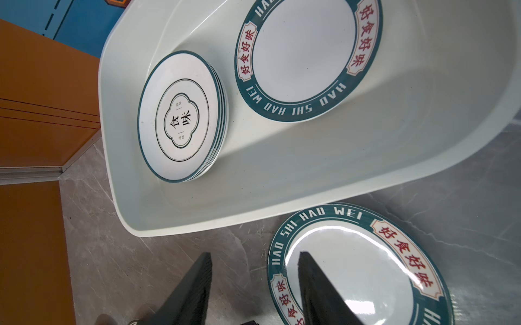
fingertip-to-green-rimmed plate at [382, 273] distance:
7.3 inches.
